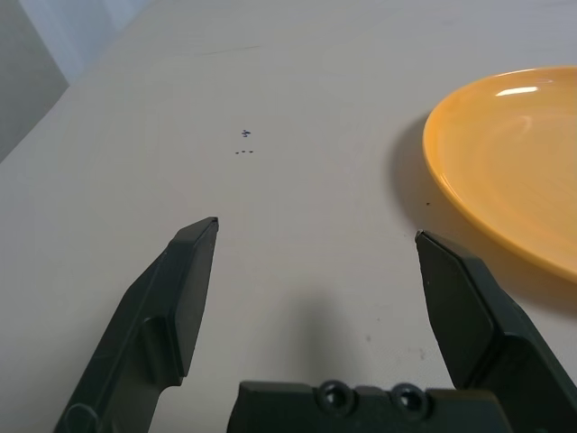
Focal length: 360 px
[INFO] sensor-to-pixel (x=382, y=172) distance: 25.0 cm
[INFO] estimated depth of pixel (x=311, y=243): 21.8 cm
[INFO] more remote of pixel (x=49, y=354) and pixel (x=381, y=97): pixel (x=381, y=97)
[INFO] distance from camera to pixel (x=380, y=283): 19.5 cm
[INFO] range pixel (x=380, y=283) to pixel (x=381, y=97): 18.4 cm
